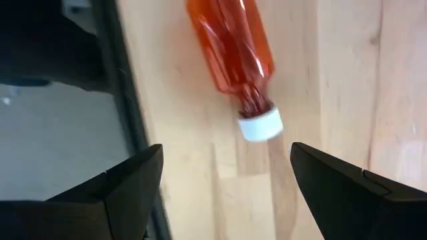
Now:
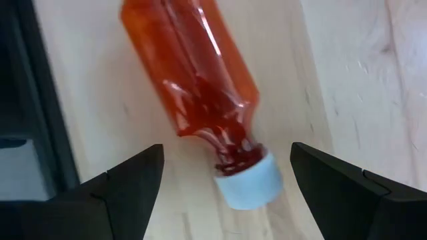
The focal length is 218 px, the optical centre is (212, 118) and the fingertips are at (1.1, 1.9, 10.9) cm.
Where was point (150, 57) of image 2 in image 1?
[203, 28]
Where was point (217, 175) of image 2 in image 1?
[238, 117]
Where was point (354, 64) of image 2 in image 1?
[347, 49]
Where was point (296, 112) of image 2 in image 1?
[299, 81]
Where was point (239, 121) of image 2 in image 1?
[260, 83]
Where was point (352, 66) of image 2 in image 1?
[346, 51]
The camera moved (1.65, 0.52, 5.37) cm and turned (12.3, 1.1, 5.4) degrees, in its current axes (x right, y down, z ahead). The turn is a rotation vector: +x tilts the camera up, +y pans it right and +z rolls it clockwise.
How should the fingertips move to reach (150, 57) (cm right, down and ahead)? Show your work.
In image 1: (203, 28)
Lens distortion: small
Corrected for the turn = (203, 28) rotated by (-12.3, -1.1, -5.4) degrees = (194, 80)
Disparity in x = 194 - 150 = 44 px
Pixels from centre = 194 - 212 = -18 px
Depth = (focal length * move right - pixels from centre * move ahead) / disparity = (218 * 1.65 - (-18) * 5.37) / 44 = (359.7 - (-96.66)) / 44 = 456.36 / 44 = 10.4 cm
Right of the camera = (x - centre x) * depth / focal length = (150 - 212) * 10.4 / 218 = -3.0 cm
Down from the camera = (y - centre y) * depth / focal length = (57 - 118) * 10.4 / 218 = -2.9 cm
Offset = (right, down, depth) - fingertips = (-3.0, -2.9, 10.4) - (1.1, 1.9, 10.9) = (-4.1, -4.8, -0.5) cm
Is that point where the fingertips would close? no
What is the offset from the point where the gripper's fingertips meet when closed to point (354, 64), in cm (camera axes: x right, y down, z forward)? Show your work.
In image 1: (347, 49)
Lens distortion: small
Corrected for the turn = (347, 49) rotated by (-12.3, -1.1, -5.4) degrees = (331, 87)
Disparity in x = 331 - 354 = -23 px
Pixels from centre = 331 - 212 = 119 px
Depth = (focal length * move right - pixels from centre * move ahead) / disparity = (218 * 1.65 - 119 * 5.37) / (-23) = (359.7 - 639.03) / (-23) = -279.33 / (-23) = 12.1 cm
Right of the camera ≈ 8.0 cm
Down from the camera ≈ -3.1 cm
Offset = (right, down, depth) - fingertips = (8.0, -3.1, 12.1) - (1.1, 1.9, 10.9) = (6.9, -5.0, 1.2) cm
Is that point where the fingertips would close? no
